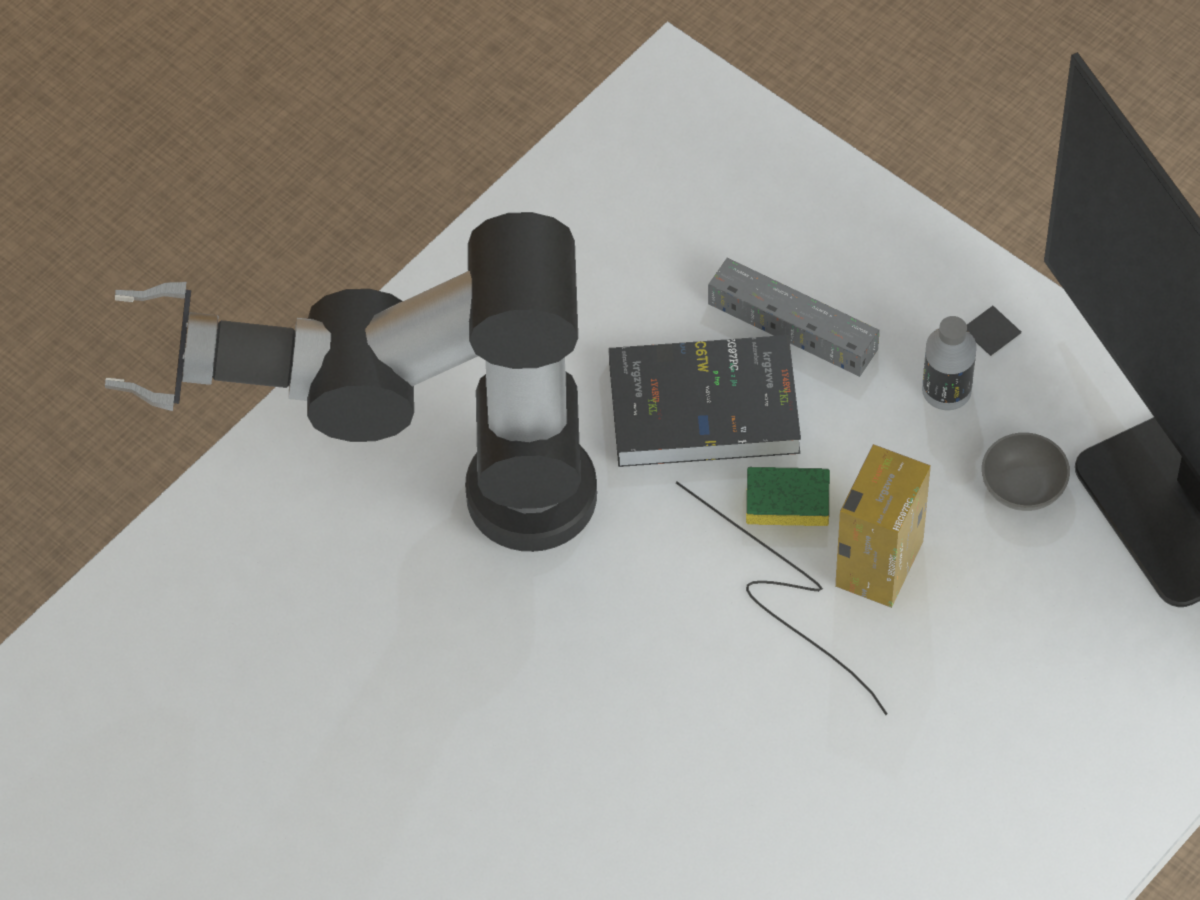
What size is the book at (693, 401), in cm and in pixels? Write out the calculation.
Actual size ≈ 20.2 cm
Endpoints: (613, 407), (795, 394)
Apparent size = √((795 - 613)² + (407 - 394)²) = 182 px
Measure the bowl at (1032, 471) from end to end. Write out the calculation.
Actual size ≈ 9.5 cm
Endpoints: (982, 471), (1069, 471)
Apparent size = 1069 - 982 = 87 px
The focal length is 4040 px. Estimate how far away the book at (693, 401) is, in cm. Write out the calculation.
Distance from the camera = focal length · actual size / apparent size = 4040 · 20.2 / 182 = 448.4 cm
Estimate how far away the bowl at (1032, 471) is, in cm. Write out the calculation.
Distance from the camera = focal length · actual size / apparent size = 4040 · 9.5 / 87 = 441.1 cm
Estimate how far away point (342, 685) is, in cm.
430.7
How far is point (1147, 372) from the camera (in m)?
4.329
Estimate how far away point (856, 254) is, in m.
4.587
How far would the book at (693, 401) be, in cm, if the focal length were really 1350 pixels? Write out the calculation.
Distance from the camera = focal length · actual size / apparent size = 1350 · 20.2 / 182 = 149.8 cm
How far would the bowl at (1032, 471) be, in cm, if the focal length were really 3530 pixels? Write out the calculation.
Distance from the camera = focal length · actual size / apparent size = 3530 · 9.5 / 87 = 385.5 cm
